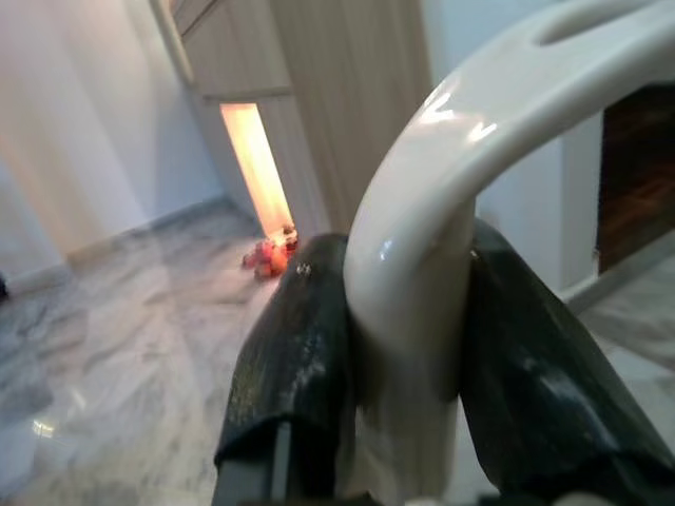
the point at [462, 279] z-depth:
6.3 cm
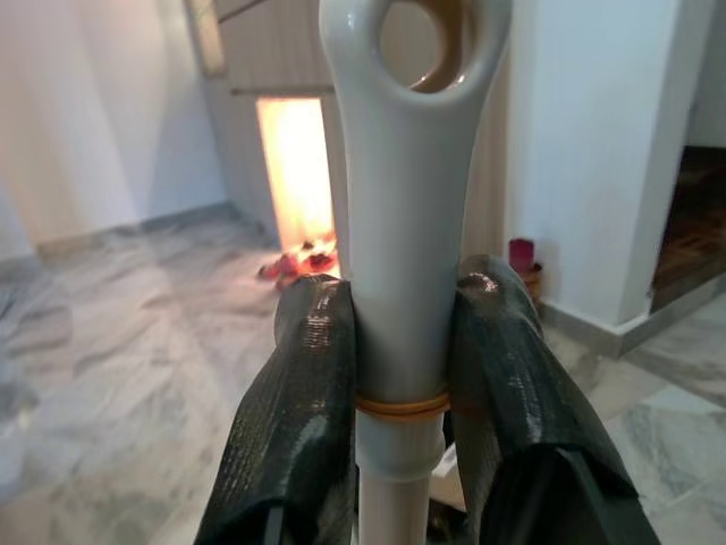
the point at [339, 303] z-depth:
7.7 cm
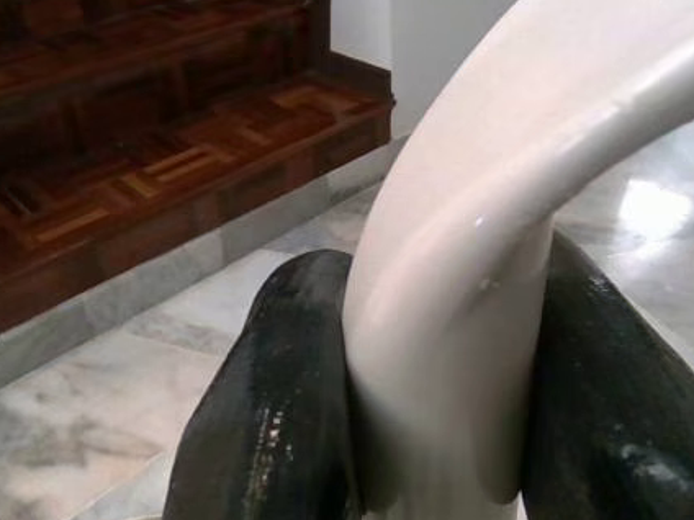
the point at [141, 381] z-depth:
102.1 cm
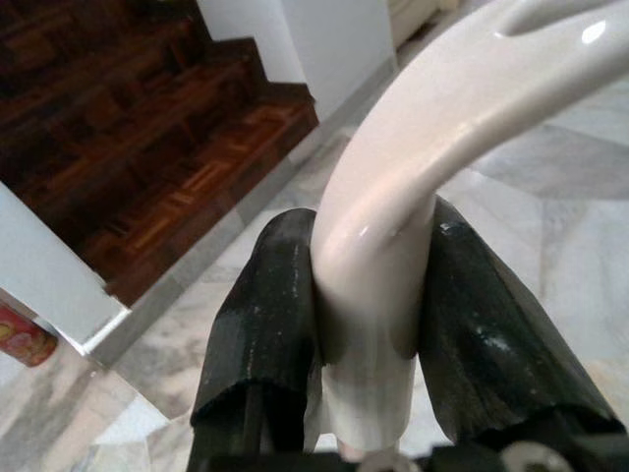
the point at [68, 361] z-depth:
108.0 cm
